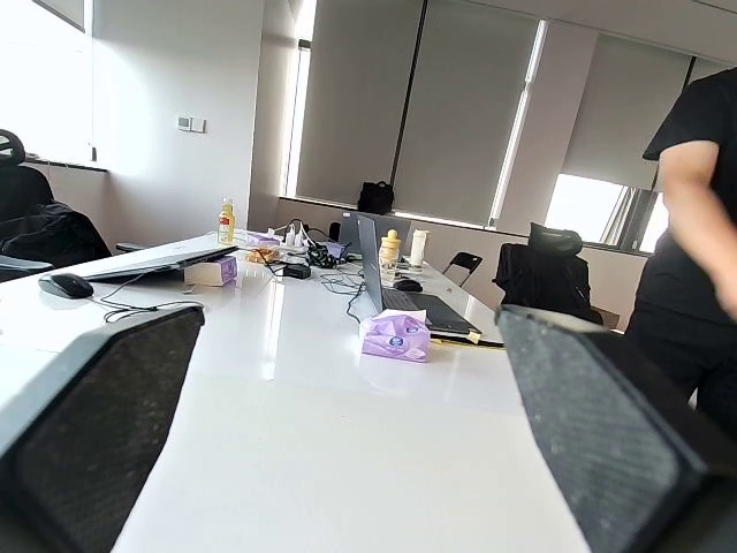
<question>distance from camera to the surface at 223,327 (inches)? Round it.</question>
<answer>The camera is 25 inches from the surface at 223,327.</answer>
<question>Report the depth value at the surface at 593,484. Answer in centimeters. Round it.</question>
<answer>It's roughly 6 centimeters from the lens.</answer>
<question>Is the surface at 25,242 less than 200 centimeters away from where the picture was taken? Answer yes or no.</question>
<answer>Yes</answer>
